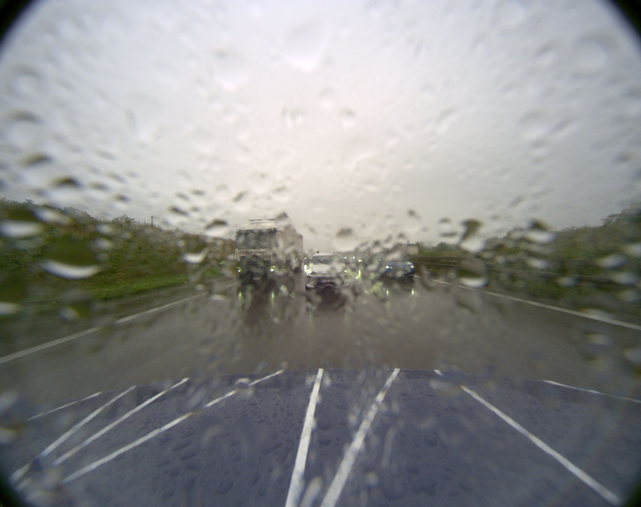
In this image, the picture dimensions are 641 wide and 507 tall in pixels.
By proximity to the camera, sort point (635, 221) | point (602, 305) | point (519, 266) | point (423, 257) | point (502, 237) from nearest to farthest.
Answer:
point (602, 305)
point (519, 266)
point (423, 257)
point (635, 221)
point (502, 237)

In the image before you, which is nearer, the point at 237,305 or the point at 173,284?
the point at 237,305

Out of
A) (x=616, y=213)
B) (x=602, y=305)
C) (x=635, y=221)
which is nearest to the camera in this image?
(x=602, y=305)

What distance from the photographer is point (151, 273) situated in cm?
1593

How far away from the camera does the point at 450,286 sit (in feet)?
34.1

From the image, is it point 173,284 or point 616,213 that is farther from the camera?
point 616,213

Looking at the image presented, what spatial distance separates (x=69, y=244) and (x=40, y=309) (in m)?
6.85

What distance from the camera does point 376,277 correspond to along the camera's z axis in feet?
47.4

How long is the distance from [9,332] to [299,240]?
64.2 ft

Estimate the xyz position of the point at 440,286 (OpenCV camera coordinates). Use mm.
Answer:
(5498, 1423, 10453)

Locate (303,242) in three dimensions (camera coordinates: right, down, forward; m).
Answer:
(-2.32, -1.77, 28.78)

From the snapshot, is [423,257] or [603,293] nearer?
[603,293]

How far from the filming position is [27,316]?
6688 millimetres

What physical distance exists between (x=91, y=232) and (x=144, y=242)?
14.1 feet

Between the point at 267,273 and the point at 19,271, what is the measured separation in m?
10.7

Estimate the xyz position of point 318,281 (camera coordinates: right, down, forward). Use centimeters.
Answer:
(-14, 95, 851)

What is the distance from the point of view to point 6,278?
933 cm

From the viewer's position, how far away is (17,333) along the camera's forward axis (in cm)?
550

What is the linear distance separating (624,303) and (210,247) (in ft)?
112

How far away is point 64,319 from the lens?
7639mm

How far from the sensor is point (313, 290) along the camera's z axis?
8.62m

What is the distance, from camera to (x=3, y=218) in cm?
1174

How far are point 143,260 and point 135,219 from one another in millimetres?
13805
